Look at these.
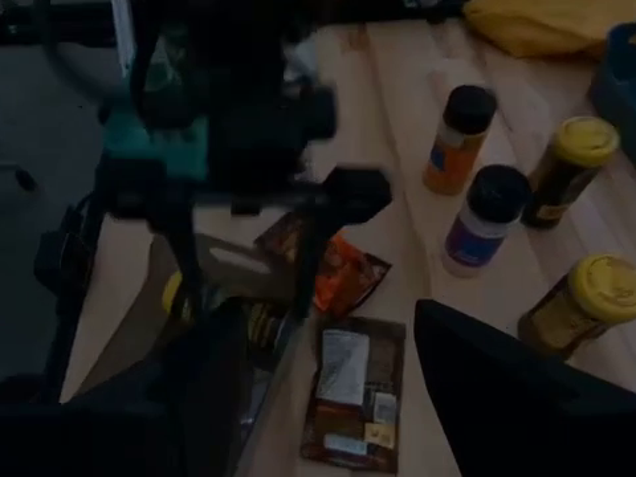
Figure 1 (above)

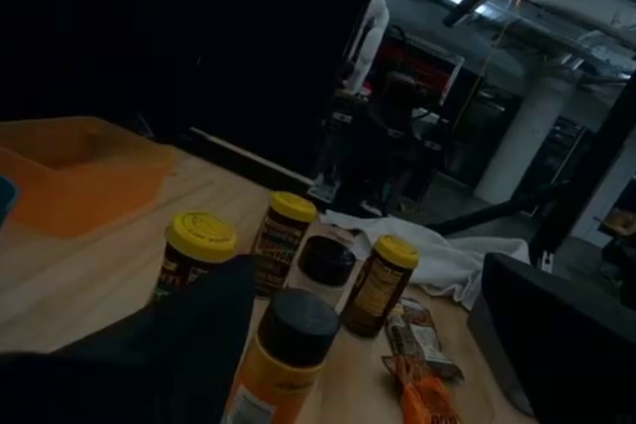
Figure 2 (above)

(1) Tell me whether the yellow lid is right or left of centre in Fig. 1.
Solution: right
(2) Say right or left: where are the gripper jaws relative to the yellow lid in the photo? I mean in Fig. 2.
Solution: right
